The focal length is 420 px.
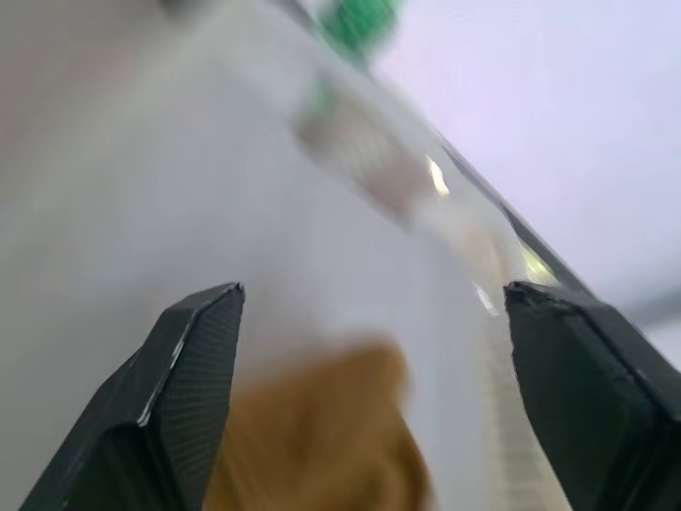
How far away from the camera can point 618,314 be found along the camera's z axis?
73 millimetres

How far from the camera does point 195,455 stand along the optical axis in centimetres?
7.0

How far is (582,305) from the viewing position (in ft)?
0.249

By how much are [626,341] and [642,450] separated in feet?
0.053

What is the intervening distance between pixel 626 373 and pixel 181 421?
0.225 feet

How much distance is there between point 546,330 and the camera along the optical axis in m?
0.081

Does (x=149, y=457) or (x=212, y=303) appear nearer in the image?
(x=149, y=457)

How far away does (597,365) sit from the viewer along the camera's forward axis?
6.6 centimetres

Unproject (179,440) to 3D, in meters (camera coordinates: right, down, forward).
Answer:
(-0.024, 0.029, 0.065)

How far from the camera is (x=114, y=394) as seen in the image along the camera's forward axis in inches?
2.43

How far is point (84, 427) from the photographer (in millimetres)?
59

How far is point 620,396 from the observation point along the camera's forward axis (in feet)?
0.200

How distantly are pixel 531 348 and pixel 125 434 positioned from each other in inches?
2.97

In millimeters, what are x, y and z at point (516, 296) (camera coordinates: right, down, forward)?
(41, 9, 94)
